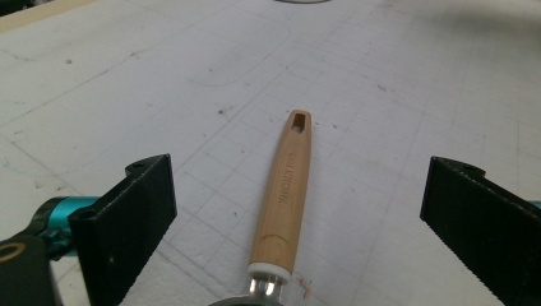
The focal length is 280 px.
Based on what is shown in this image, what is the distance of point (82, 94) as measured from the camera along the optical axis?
21.7cm

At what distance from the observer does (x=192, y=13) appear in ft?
1.091

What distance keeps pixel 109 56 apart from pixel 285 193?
0.724 ft

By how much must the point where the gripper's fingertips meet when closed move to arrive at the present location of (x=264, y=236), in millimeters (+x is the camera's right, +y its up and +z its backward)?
(-13, -33, -17)

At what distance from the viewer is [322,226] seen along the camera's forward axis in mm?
155

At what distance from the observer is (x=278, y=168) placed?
0.525 feet

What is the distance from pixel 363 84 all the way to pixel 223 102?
130mm

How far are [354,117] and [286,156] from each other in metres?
0.085

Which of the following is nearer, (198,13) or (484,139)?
(484,139)

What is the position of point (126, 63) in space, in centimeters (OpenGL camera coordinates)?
(-13.0, 8.2, -25.1)

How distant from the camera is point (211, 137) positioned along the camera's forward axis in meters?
0.195

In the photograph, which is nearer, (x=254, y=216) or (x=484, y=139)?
(x=254, y=216)

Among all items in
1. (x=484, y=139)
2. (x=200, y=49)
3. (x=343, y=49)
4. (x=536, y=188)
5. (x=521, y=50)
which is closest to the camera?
(x=536, y=188)

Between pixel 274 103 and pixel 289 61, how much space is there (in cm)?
7.1

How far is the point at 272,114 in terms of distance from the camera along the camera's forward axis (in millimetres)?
217

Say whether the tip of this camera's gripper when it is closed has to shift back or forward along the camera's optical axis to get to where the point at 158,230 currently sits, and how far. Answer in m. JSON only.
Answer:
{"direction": "back", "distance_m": 0.028}

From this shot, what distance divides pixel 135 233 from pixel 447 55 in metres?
0.357

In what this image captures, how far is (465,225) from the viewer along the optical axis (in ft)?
0.256

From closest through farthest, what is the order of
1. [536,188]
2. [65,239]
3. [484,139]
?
[65,239] < [536,188] < [484,139]

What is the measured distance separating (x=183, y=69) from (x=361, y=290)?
0.221m

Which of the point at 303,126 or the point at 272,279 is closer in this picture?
the point at 272,279

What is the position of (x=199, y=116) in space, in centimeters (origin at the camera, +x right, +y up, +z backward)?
(-5.3, 2.7, -20.9)

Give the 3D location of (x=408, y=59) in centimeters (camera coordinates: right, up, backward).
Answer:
(15.0, 10.0, -29.6)

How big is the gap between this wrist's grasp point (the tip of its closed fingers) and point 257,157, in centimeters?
7.6

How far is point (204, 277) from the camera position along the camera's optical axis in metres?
0.133

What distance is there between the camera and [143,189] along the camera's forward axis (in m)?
0.077

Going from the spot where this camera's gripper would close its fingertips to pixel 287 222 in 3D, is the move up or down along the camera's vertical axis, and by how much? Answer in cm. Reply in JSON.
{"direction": "down", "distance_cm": 2.8}
